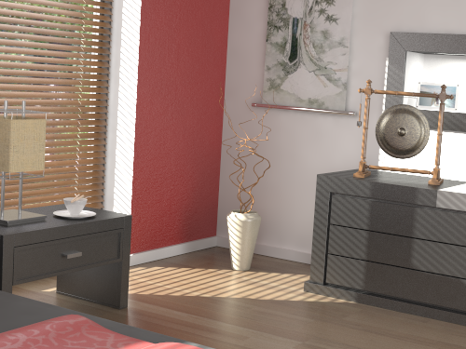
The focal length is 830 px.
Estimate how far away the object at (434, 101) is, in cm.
454.7
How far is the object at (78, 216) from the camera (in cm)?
357.5
